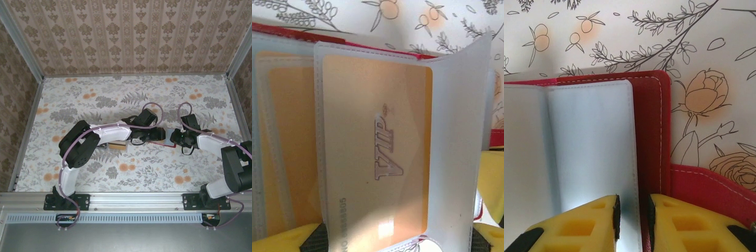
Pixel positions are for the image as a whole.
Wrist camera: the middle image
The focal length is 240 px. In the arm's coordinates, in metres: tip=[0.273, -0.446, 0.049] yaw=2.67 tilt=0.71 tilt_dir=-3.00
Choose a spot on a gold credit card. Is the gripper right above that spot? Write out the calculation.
Gold credit card: pixel (377, 140)
Going straight down, the gripper lands at: (379, 224)
Gap right in the image ~ -0.002 m
Gap up in the image ~ 0.037 m
Image right, in the arm's axes = (cos(yaw), sin(yaw)) = (cos(2.67), sin(2.67)) = (-0.891, 0.454)
Image up, in the arm's axes = (-sin(yaw), cos(yaw)) = (-0.454, -0.891)
Move = gap right * image right + gap up * image up = -0.002 * (-0.891, 0.454) + 0.037 * (-0.454, -0.891) = (-0.015, -0.034) m
New position = tip + move = (0.273, -0.446) + (-0.015, -0.034) = (0.258, -0.480) m
Distance to move = sqrt((-0.015)**2 + (-0.034)**2) = 0.037 m
Lined up (within 0.02 m)? 0.037 >= 0.02, so no
